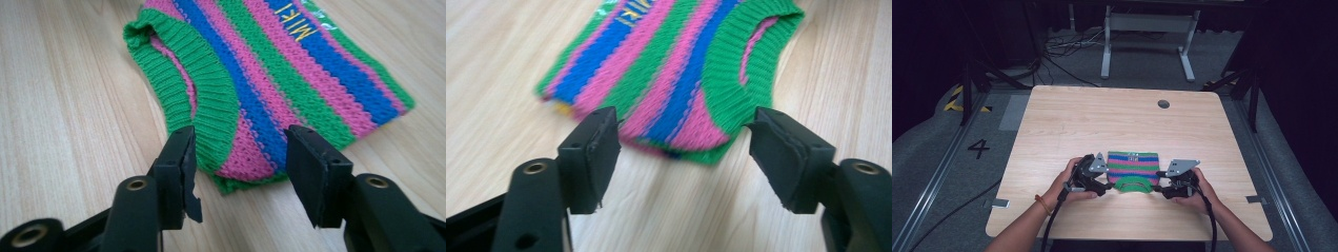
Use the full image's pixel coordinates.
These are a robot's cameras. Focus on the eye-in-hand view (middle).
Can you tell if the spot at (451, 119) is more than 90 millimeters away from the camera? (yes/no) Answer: yes
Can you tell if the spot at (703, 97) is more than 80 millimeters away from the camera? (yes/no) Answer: yes
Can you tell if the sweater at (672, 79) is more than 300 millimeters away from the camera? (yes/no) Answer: no
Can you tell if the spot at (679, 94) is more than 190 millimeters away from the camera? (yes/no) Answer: no
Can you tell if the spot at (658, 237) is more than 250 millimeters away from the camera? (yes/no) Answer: no
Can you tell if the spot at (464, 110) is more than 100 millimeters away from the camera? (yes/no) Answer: yes
